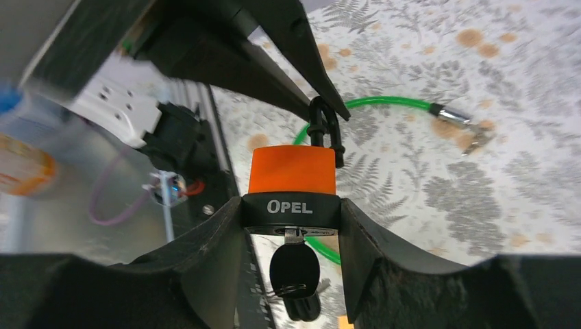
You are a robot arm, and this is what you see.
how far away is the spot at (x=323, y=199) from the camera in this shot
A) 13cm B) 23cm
A) 13cm
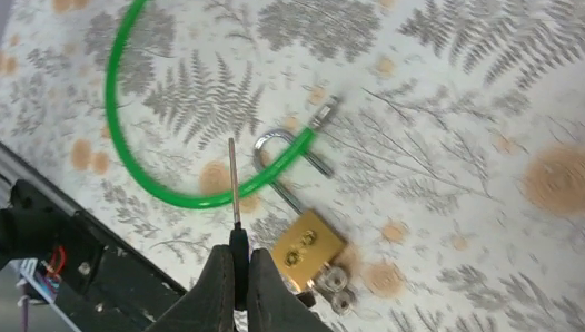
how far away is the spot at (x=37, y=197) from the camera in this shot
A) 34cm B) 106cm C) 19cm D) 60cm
D) 60cm
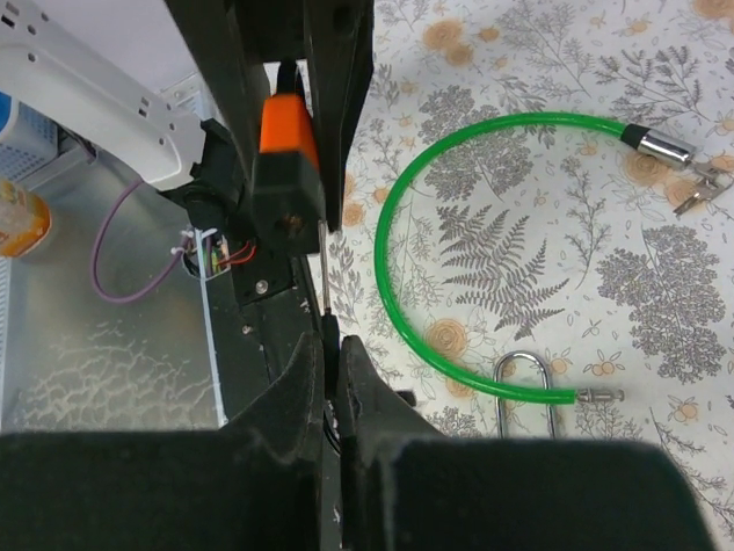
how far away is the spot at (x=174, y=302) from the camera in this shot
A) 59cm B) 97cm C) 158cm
A) 59cm
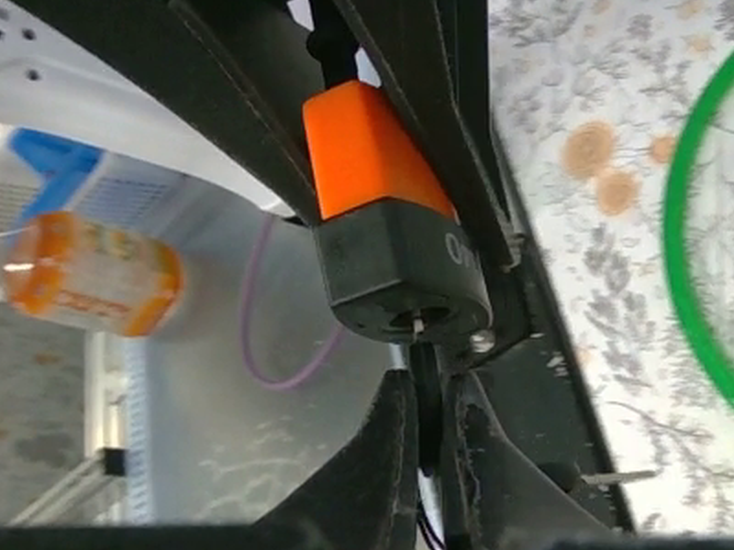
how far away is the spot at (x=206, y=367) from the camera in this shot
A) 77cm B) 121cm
A) 77cm
